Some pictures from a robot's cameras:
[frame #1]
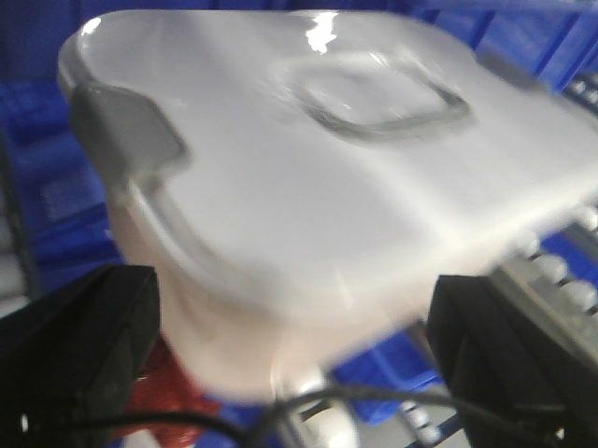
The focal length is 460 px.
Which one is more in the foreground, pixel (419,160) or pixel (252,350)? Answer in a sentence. Pixel (252,350) is closer to the camera.
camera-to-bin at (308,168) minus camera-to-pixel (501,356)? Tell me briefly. Just about 10.5 cm.
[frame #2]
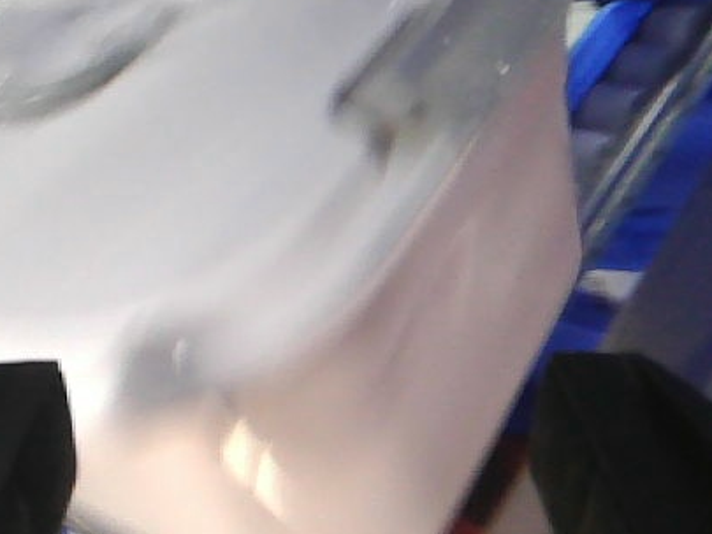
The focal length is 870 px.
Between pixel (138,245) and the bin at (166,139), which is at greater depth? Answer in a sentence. The bin at (166,139) is further.
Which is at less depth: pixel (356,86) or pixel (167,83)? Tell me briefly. Pixel (356,86), I think.
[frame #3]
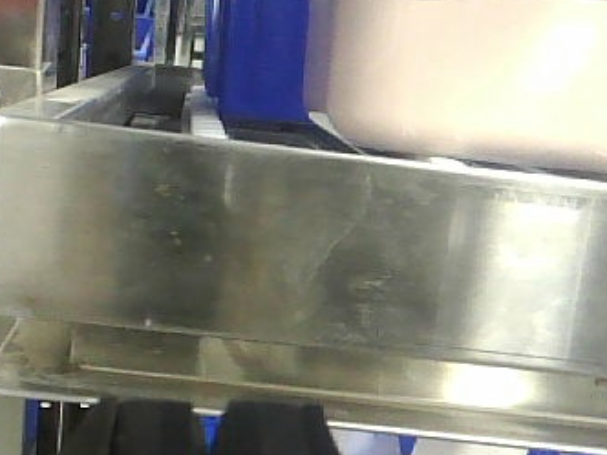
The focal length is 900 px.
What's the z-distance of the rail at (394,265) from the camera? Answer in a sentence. It's about 30.5 cm away.
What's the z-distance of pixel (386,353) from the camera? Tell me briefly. 31.5 cm or so.
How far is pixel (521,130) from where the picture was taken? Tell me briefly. Close to 60.4 cm.
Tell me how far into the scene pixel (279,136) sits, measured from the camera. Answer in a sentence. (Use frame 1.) It's about 20.1 cm away.
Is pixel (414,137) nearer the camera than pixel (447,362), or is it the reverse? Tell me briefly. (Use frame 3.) Pixel (447,362).
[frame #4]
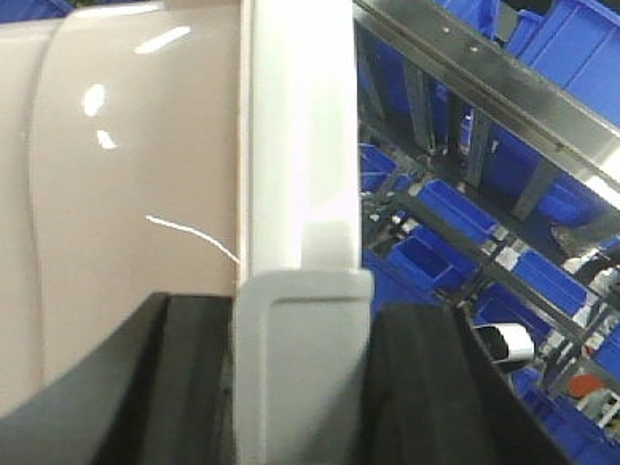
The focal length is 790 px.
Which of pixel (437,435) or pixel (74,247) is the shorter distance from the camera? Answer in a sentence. It looks like pixel (437,435) is nearer.
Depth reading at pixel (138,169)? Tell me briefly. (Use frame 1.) About 16.5 cm from the camera.
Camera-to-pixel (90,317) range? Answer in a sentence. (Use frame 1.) Its depth is about 9.2 cm.
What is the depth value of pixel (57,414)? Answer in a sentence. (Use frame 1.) Its depth is about 7.1 cm.
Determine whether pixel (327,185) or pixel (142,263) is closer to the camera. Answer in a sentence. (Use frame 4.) The nearer one is pixel (327,185).
